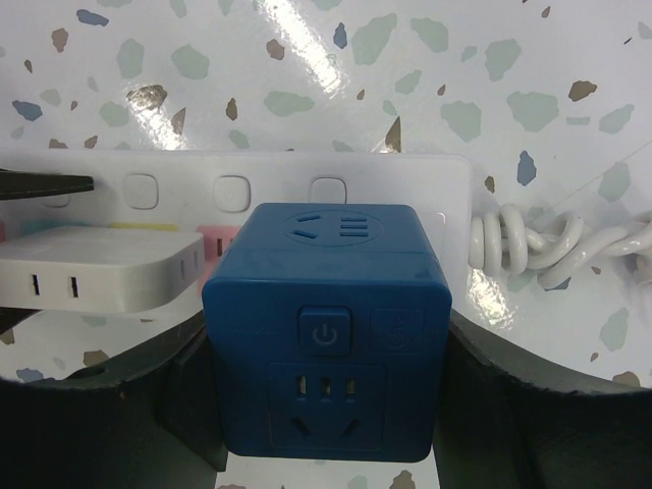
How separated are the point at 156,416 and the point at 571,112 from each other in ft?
0.677

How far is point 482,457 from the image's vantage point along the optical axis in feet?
0.258

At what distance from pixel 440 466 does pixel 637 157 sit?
0.563ft

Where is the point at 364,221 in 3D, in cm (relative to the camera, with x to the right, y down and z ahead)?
(1.0, -0.9, 12.9)

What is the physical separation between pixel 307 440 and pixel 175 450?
0.038 m

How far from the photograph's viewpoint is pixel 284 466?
0.738 feet

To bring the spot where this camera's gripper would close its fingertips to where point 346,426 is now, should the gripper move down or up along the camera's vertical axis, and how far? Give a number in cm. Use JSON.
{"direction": "down", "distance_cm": 2.8}

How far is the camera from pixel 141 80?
7.80 inches

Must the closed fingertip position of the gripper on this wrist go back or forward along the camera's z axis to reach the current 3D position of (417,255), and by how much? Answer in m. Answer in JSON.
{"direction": "back", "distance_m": 0.044}

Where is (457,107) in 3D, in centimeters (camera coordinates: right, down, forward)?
(5.9, -6.8, 18.9)

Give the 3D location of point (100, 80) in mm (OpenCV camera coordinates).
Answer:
(-118, -85, 200)

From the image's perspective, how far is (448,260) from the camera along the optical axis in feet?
0.559

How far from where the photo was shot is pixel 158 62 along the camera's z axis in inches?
7.72

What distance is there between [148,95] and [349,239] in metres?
0.150

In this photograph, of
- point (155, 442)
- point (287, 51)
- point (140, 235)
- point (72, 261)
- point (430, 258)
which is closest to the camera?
point (155, 442)

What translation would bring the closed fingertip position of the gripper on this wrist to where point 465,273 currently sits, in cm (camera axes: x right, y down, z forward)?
(5.8, -0.8, 2.5)

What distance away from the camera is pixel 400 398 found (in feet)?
0.334

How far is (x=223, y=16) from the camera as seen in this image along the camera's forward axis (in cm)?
19.1

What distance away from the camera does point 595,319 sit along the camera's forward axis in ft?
0.656

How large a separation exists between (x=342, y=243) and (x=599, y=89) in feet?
0.520

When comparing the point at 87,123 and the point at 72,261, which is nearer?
the point at 72,261

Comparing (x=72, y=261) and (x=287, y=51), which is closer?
(x=72, y=261)

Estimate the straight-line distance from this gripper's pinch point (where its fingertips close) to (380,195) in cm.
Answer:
5.0

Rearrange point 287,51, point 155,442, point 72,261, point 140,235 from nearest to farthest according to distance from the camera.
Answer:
point 155,442 → point 72,261 → point 140,235 → point 287,51

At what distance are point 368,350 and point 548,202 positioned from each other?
0.144 meters

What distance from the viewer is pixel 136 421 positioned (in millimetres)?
66

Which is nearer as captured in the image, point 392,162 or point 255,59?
point 392,162
